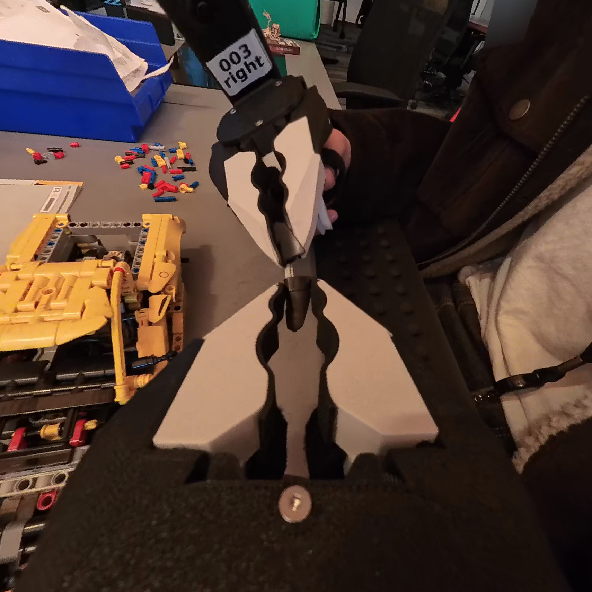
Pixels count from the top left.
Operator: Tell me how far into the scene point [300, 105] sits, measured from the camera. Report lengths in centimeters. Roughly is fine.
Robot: 20 centimeters
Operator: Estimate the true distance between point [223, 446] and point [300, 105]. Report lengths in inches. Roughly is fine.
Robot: 8 inches
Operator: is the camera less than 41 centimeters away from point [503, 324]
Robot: Yes
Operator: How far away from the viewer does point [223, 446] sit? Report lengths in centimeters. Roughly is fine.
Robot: 6 centimeters
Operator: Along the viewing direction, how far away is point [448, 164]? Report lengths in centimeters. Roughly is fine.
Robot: 28 centimeters
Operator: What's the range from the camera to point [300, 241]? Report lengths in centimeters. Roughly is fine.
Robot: 15 centimeters
